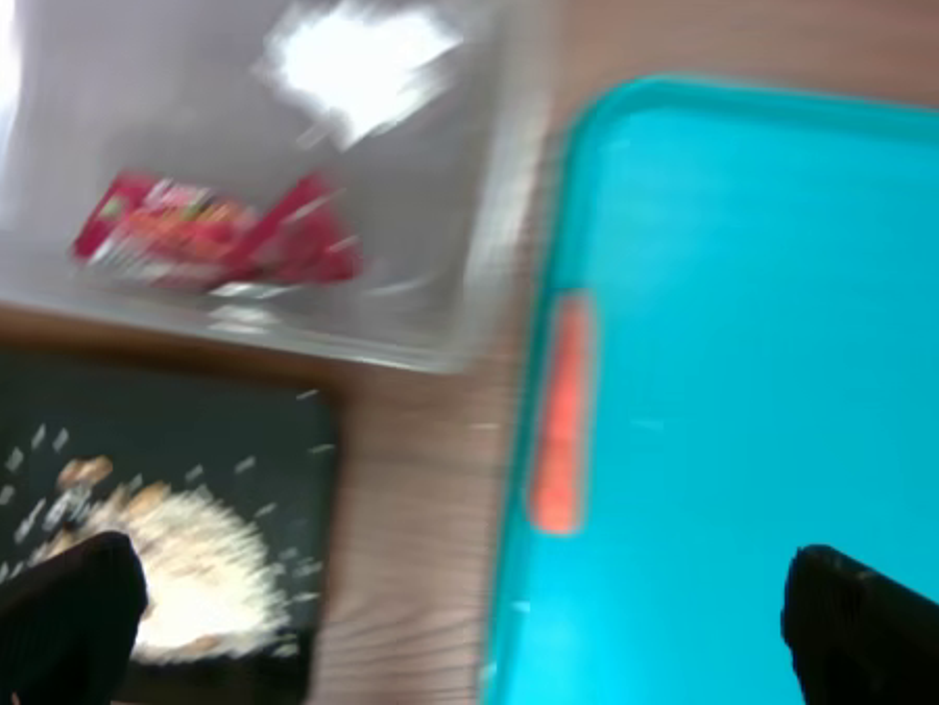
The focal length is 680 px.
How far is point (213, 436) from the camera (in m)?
0.37
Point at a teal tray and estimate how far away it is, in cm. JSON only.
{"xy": [846, 265], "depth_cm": 35.8}
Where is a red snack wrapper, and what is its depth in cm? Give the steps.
Location: (174, 234)
Endpoints: (82, 231), (349, 234)
Size in the image = sqrt((349 - 82)^2 + (234 - 231)^2) = 267 px
Actual size ≈ 14.1 cm
Distance = focal length * actual size / size in the image = 680 * 14.1 / 267 = 35.9 cm
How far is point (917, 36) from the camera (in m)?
0.34
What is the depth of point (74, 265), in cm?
35.5
